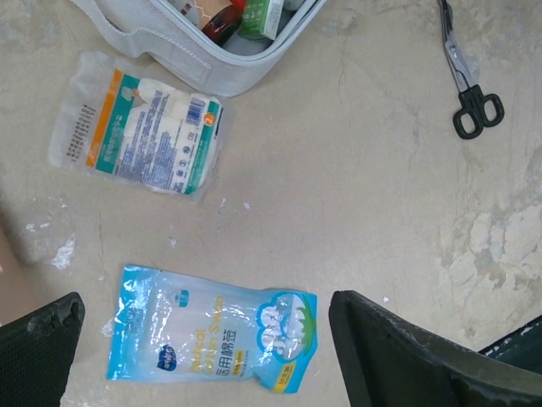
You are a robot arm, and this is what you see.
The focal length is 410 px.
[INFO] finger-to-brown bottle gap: 23.5 centimeters
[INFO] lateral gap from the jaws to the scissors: right by 25.1 centimeters
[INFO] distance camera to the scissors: 41.3 centimeters
